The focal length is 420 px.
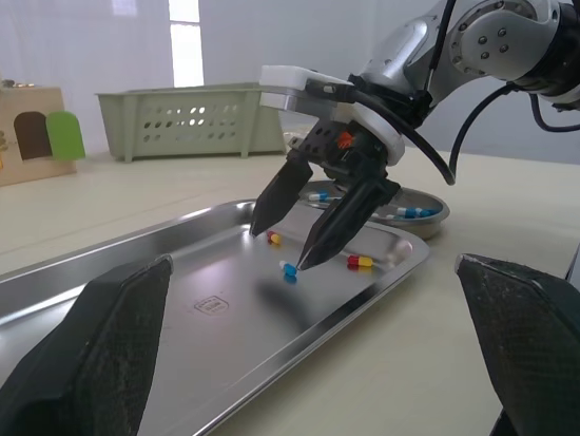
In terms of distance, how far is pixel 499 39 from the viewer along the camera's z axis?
28.1cm

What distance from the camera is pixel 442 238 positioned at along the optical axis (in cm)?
38.8

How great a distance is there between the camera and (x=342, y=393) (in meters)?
0.205

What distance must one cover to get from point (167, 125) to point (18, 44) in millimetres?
354

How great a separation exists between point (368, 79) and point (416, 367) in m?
0.198

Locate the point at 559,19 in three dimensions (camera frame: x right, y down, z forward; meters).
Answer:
(0.180, -0.133, 0.280)

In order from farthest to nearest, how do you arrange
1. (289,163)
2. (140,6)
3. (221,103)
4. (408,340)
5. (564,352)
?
(140,6)
(221,103)
(289,163)
(408,340)
(564,352)

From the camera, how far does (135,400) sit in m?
0.074

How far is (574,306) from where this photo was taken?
69 millimetres

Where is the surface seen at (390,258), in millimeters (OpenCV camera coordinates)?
(80, 32, 327)

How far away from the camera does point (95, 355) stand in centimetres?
6.0

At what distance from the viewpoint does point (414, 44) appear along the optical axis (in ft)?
0.976

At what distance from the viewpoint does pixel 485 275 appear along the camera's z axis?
0.091 m

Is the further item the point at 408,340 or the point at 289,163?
the point at 289,163

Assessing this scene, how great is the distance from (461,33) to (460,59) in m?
0.019

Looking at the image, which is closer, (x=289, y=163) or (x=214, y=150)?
(x=289, y=163)

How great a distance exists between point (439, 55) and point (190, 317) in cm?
24.9

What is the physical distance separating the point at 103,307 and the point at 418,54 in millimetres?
291

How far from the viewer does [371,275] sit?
315 millimetres

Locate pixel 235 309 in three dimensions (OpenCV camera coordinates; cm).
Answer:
(-3.5, 6.1, 27.3)

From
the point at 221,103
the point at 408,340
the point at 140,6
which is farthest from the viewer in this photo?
the point at 140,6

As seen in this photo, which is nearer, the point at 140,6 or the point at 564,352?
the point at 564,352

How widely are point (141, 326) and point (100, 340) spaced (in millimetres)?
18
